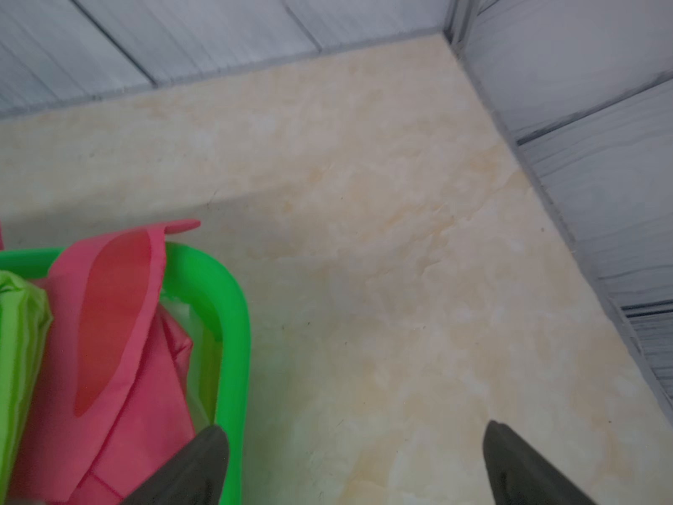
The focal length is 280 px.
estimated depth of the spot at pixel x=453, y=325 (inches) ... 9.4
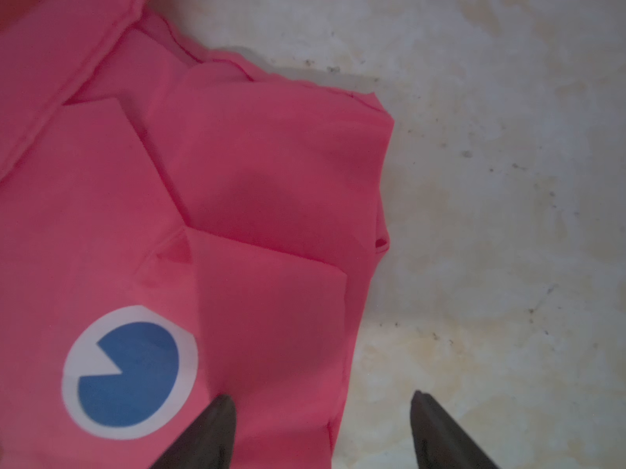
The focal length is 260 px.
estimated depth of the spot at pixel x=484, y=381 (inches) ... 5.1
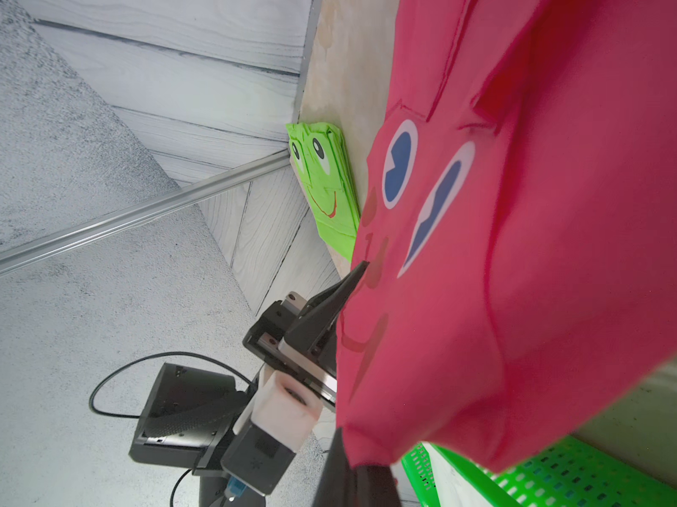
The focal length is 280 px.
estimated depth of the spot at pixel x=272, y=220 (inches) ... 28.3
